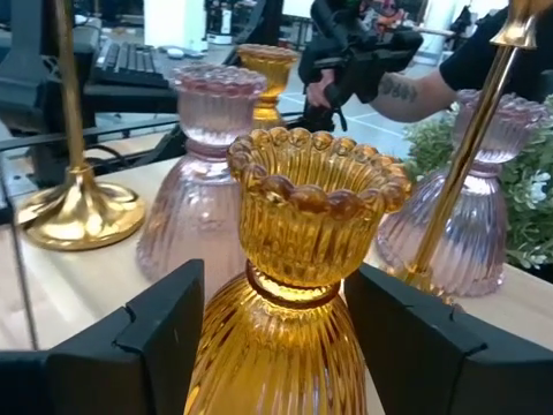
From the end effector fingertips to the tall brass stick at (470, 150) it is 2.8 inches.
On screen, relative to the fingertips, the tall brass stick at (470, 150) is higher.
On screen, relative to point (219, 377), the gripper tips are higher.
